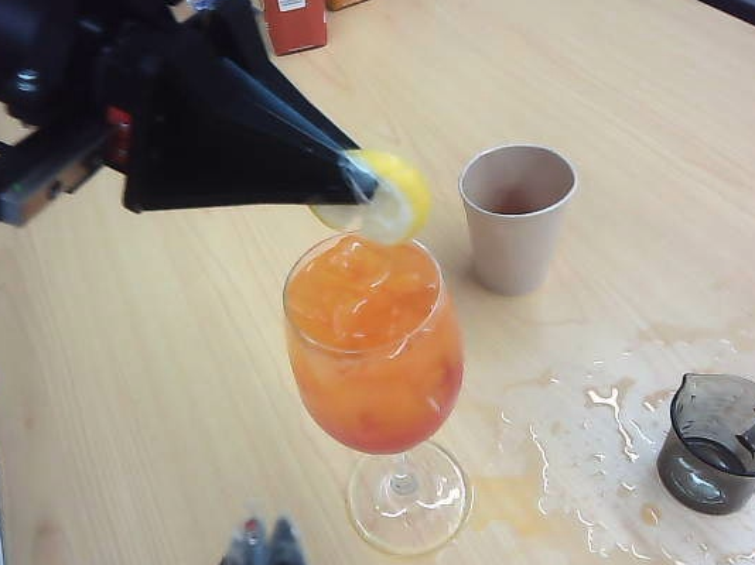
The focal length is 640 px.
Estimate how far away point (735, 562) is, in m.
0.35
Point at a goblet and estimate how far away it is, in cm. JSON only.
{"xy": [376, 382], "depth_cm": 24.4}
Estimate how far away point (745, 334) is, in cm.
43.5
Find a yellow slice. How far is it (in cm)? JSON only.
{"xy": [388, 198], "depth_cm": 22.8}
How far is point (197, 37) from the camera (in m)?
0.21
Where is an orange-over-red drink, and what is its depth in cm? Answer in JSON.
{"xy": [368, 314], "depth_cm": 25.1}
